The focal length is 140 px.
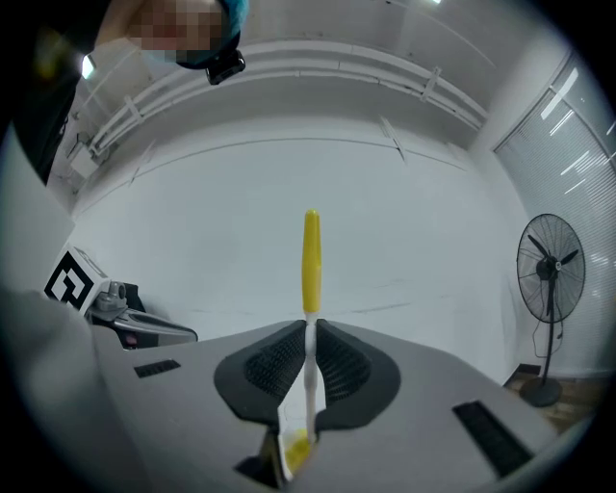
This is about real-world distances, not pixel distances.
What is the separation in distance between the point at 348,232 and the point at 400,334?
54.9 cm

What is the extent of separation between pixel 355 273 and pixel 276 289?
35.6 centimetres

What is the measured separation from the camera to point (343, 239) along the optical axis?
0.69 metres

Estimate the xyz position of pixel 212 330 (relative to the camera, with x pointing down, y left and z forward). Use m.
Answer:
(0.379, 0.442, 0.526)

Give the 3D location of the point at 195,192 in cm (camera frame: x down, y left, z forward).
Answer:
(-34.6, 73.3, 75.6)

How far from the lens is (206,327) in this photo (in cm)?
52.7

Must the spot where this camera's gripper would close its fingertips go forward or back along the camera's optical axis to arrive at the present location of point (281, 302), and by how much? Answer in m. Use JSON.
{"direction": "forward", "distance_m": 0.479}

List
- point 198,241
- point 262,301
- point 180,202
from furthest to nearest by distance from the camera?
point 180,202 > point 198,241 > point 262,301

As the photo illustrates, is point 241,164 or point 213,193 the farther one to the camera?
point 241,164

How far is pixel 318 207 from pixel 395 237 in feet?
1.44

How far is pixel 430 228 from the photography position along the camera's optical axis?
29.24 inches

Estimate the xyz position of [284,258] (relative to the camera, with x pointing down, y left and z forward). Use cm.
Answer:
(5.5, 11.9, 64.7)

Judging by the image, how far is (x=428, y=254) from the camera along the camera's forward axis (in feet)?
2.25

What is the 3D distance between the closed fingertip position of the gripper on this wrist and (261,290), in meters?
0.55

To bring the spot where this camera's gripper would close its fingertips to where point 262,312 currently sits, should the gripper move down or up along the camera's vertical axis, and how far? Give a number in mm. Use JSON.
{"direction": "down", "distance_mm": 227}

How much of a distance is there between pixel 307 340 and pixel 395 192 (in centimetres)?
98.2

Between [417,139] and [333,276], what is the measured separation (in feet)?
5.48

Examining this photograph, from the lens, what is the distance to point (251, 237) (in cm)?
67.4

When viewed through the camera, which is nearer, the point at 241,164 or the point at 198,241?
the point at 198,241

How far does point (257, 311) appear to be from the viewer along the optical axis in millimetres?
568

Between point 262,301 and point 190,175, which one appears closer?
point 262,301

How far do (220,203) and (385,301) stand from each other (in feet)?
3.25

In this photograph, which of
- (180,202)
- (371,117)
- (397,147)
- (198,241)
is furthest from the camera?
(371,117)

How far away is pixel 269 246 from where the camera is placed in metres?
0.66

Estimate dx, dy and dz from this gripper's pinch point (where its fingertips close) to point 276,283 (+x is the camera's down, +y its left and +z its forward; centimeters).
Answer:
(10.9, 14.1, 50.3)

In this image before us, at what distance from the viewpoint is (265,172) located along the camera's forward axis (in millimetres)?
810

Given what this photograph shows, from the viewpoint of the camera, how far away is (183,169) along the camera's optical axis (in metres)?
0.82
